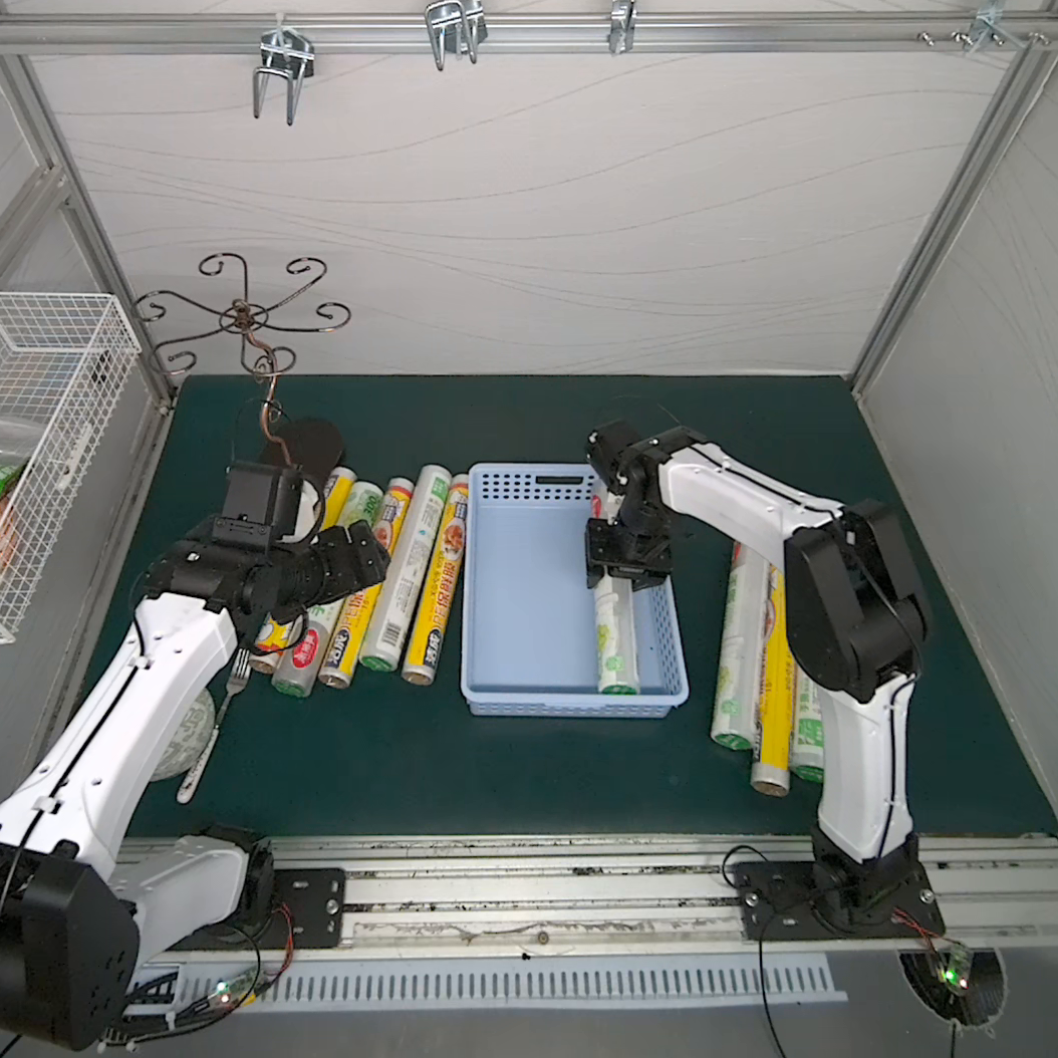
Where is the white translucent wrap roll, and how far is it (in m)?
(381, 653), 0.888 m
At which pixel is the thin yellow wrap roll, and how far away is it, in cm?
(427, 640), 90.2 cm
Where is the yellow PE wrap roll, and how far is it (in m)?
(357, 617), 0.921 m
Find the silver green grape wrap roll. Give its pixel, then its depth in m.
(304, 670), 0.877 m
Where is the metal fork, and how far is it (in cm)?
(242, 664), 91.0 cm
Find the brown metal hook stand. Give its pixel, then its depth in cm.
(247, 321), 86.2 cm
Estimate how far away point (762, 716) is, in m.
0.850
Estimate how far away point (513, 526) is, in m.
1.053
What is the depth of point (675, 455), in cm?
71.7
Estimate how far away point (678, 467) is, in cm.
70.5
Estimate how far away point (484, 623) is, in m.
0.943
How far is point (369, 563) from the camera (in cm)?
72.5
